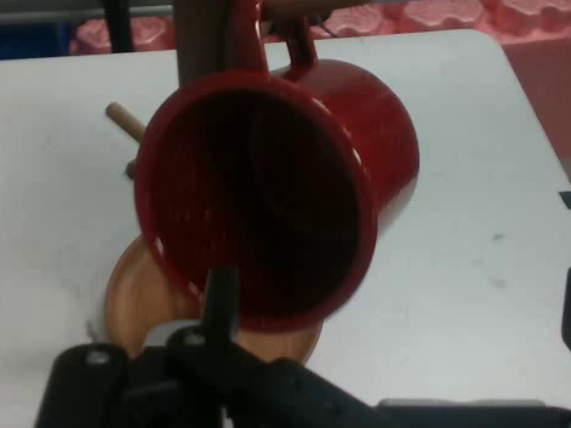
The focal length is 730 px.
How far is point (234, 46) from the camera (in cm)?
28.6
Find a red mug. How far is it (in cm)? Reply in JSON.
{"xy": [275, 173], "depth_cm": 33.6}
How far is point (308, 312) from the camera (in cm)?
26.5
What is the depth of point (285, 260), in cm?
31.5
